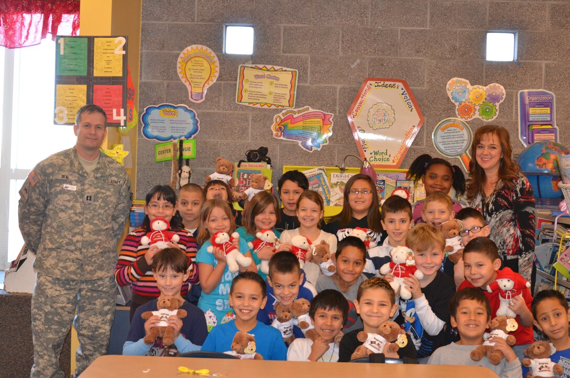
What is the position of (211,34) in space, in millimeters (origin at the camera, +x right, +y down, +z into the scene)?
(-577, -1220, 4461)

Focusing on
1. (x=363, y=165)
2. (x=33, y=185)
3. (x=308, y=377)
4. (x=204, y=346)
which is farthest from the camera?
(x=363, y=165)

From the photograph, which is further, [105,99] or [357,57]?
[357,57]

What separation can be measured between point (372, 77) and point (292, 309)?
251 cm

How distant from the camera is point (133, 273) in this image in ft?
8.73

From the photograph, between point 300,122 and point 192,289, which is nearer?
point 192,289

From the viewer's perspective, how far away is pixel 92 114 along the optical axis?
2824mm

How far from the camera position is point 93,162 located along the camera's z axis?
9.53 ft

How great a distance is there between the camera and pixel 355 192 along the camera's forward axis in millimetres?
2975

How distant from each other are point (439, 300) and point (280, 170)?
2.19 metres

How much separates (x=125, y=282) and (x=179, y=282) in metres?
0.36

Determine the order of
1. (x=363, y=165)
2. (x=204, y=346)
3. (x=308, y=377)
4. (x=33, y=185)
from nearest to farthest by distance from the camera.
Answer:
(x=308, y=377) → (x=204, y=346) → (x=33, y=185) → (x=363, y=165)

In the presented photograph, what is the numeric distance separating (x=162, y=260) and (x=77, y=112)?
93cm

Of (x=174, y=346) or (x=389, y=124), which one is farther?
(x=389, y=124)

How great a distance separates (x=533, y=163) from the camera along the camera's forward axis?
390 cm

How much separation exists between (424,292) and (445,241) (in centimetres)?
28

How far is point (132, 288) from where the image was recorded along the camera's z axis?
8.98ft

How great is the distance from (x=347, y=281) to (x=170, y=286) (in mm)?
805

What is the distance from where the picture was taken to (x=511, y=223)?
2.80m

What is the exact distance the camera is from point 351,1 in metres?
4.41

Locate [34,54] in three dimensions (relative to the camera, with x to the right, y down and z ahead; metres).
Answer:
(-2.35, -1.26, 5.30)

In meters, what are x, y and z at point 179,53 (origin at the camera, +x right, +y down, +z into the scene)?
(-0.83, -1.07, 4.46)

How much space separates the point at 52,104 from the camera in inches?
209
